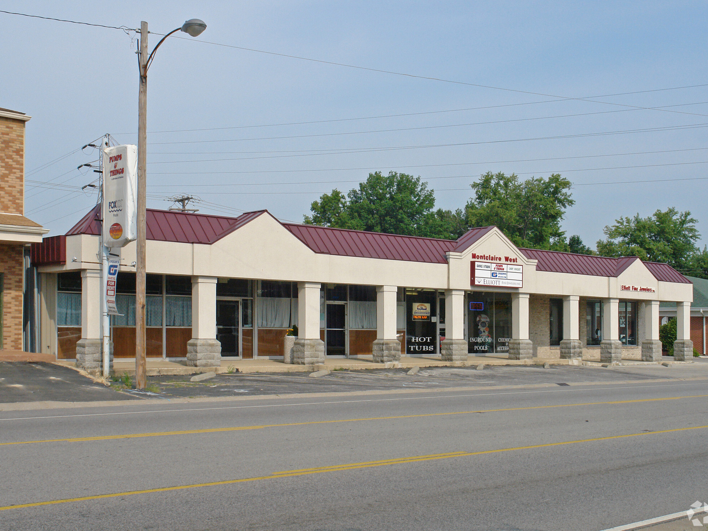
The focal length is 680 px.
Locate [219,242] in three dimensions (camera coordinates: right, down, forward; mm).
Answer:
(-4378, -744, 22030)

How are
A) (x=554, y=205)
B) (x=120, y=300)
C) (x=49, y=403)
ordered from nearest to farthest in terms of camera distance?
1. (x=49, y=403)
2. (x=120, y=300)
3. (x=554, y=205)

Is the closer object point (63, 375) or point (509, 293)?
point (63, 375)

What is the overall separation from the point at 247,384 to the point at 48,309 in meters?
7.45

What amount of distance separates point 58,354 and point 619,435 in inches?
675

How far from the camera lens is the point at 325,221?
2735 inches

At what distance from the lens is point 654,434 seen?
38.8ft

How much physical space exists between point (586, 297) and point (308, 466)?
3032 cm

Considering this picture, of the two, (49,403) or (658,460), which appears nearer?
(658,460)

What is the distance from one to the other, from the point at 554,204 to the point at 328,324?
43.8 m

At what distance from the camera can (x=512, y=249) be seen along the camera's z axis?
30836 mm

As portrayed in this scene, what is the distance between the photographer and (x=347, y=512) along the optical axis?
6.49 metres

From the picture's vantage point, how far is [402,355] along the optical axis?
30564 millimetres

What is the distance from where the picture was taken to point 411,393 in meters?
18.9

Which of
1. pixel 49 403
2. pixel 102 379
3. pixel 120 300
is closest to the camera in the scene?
pixel 49 403

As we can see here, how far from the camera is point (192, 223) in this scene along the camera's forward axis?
2249 centimetres

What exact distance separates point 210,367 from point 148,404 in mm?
6730

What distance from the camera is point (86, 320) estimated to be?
1935 cm

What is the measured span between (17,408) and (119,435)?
15.9ft

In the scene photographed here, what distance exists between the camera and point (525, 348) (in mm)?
30840

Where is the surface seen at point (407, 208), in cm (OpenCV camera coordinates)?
(546, -576, 6886)

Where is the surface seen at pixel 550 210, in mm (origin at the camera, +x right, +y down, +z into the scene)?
(18813, -5260, 65080)

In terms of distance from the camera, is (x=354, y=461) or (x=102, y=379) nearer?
(x=354, y=461)
